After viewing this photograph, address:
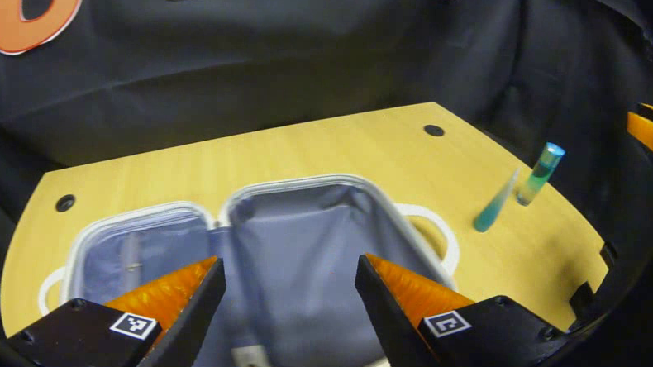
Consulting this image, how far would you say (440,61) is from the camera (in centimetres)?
58.8

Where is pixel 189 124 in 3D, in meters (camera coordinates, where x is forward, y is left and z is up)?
(0.453, 0.269, 0.127)

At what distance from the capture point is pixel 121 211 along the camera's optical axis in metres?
0.34

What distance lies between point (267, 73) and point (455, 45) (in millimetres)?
528

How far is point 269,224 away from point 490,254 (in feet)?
1.12

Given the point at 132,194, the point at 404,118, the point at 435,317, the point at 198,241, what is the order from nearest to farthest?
1. the point at 435,317
2. the point at 198,241
3. the point at 132,194
4. the point at 404,118

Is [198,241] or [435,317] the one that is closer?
[435,317]

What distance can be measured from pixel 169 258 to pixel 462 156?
0.58 metres

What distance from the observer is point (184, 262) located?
0.827 ft

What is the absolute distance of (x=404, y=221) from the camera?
30.2 centimetres

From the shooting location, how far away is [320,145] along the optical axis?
0.52 meters

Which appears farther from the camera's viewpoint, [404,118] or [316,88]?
[404,118]

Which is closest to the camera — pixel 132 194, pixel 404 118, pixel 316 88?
pixel 132 194

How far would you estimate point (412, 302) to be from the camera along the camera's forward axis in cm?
9.9

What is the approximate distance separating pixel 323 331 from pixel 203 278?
0.628ft

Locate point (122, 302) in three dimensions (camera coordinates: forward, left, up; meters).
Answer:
(0.074, 0.081, -0.061)

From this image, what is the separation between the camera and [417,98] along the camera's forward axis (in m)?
0.65

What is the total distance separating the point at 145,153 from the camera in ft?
1.49

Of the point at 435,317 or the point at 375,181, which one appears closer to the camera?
the point at 435,317

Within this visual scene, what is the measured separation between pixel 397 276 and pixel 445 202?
348mm

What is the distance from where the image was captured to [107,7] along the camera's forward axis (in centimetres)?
21.8

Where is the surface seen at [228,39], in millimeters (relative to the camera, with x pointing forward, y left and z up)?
(364, 165, 280)

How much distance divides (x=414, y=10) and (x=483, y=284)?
0.63 meters
